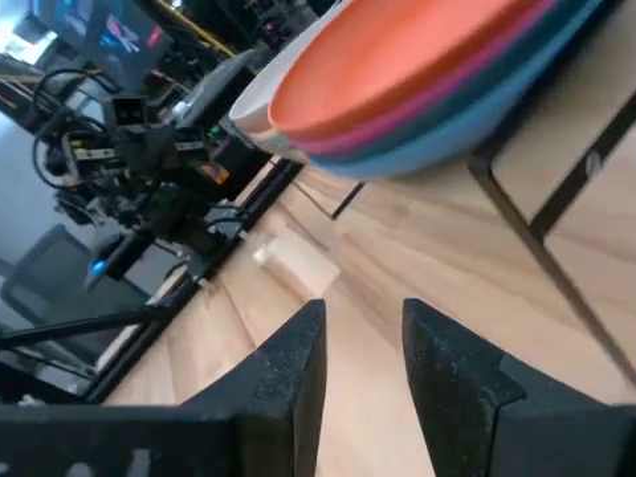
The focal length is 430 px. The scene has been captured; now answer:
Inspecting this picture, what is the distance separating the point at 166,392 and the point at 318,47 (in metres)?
0.515

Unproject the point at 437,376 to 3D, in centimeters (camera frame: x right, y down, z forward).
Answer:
(2.3, 2.6, 8.1)

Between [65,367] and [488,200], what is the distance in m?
0.840

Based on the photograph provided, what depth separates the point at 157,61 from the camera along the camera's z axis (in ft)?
3.684

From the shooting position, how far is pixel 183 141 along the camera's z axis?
0.612m

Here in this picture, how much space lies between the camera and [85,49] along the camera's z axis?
1.225 metres

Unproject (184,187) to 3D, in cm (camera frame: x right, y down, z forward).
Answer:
(-20.9, -8.0, 68.3)

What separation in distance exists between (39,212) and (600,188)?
16.960ft

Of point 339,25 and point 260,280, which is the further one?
point 260,280

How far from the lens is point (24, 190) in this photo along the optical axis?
4.392 metres

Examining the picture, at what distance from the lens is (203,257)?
2.502ft

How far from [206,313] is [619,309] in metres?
0.561

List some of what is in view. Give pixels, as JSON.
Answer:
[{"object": "orange plate", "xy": [411, 60]}]

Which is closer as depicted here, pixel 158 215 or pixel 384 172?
pixel 384 172

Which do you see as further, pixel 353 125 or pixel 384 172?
pixel 384 172

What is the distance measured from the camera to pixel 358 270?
1.552 feet

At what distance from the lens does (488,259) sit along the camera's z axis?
1.169 feet

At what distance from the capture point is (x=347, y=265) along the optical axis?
0.493 m
